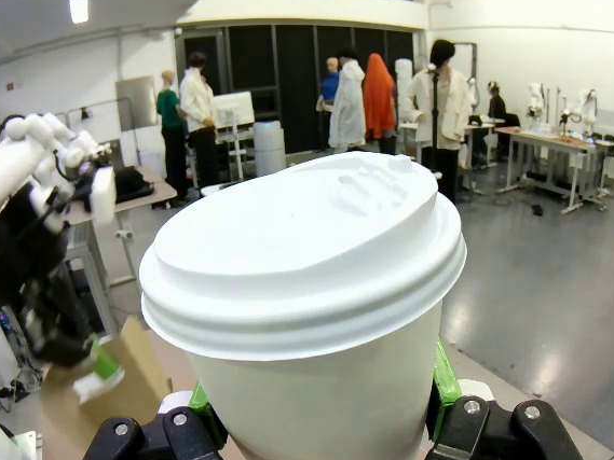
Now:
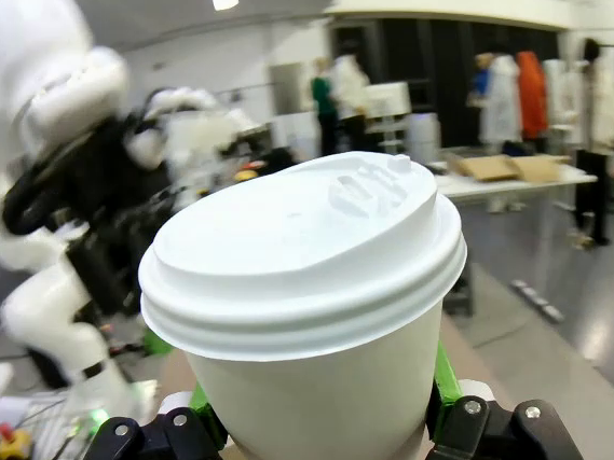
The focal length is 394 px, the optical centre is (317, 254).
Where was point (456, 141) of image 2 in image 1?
[300, 147]
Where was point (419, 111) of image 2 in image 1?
[262, 119]
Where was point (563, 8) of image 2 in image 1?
[417, 9]
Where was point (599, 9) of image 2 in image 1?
[452, 9]
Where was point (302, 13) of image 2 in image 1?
[154, 25]
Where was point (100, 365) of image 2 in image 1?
out of view
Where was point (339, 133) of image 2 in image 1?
[187, 145]
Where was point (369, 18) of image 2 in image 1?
[219, 27]
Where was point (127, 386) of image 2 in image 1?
[10, 440]
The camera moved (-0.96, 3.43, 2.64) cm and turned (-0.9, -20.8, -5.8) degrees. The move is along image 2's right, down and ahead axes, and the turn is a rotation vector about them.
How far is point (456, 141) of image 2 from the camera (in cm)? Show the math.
Match in image 1: (300, 147)
Lens distortion: too large to triangulate
Depth ~ 670.1 cm
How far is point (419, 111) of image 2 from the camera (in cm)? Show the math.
Match in image 1: (262, 119)
Lens distortion: too large to triangulate
Depth ~ 644.7 cm
